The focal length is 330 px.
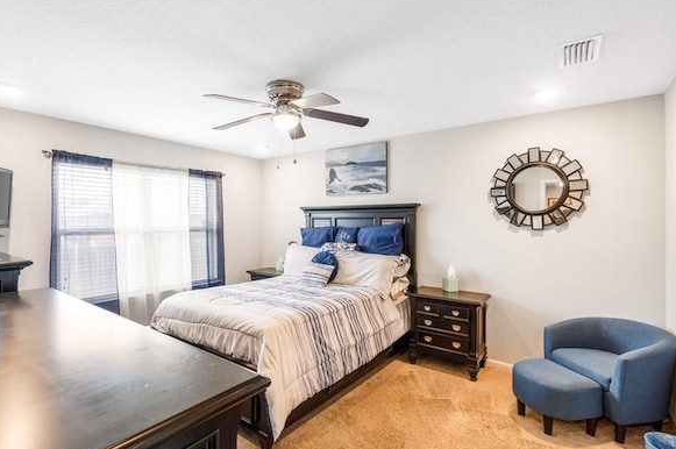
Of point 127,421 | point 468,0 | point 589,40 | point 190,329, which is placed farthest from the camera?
point 190,329

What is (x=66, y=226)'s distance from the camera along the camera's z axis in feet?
10.7

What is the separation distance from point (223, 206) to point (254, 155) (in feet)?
2.98

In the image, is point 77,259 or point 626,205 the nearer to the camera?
point 626,205

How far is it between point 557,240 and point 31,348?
366 cm

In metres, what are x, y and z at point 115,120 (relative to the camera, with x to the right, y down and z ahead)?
(-2.24, -1.05, 3.31)

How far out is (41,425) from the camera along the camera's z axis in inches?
26.8

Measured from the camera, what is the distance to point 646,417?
7.17ft

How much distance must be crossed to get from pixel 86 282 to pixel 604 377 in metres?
4.58

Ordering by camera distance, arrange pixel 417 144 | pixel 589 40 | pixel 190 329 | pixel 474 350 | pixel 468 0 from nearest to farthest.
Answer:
1. pixel 468 0
2. pixel 589 40
3. pixel 190 329
4. pixel 474 350
5. pixel 417 144

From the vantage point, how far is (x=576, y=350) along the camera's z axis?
265 cm

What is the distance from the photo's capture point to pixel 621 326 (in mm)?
2612

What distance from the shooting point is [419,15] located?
1.71 meters

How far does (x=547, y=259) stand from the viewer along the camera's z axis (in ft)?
10.3

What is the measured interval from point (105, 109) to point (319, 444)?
10.9ft

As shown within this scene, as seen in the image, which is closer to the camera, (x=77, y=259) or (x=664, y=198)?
(x=664, y=198)

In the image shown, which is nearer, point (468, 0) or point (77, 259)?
point (468, 0)

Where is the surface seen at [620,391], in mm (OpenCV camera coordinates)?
(1805, 1069, 2148)

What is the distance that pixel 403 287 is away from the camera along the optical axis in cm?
354

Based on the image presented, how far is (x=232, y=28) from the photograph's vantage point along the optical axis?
1792mm

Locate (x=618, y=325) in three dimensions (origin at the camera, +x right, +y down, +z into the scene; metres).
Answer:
(2.18, 0.79, 2.63)

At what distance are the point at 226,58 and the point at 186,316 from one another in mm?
1884

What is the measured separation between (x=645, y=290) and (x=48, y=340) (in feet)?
12.7
